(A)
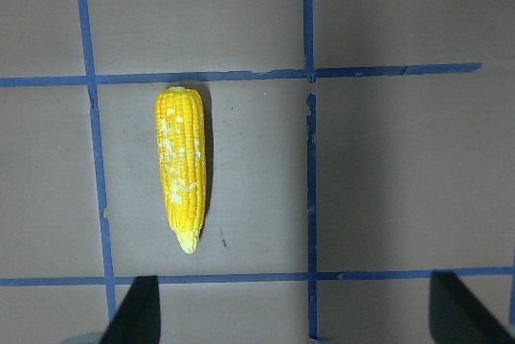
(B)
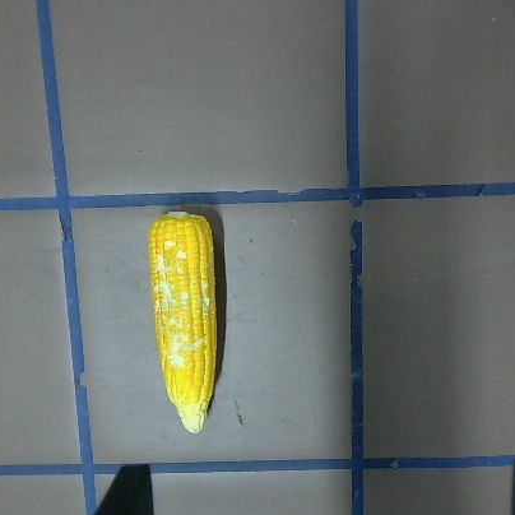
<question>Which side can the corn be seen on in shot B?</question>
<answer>left</answer>
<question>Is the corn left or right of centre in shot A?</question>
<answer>left</answer>
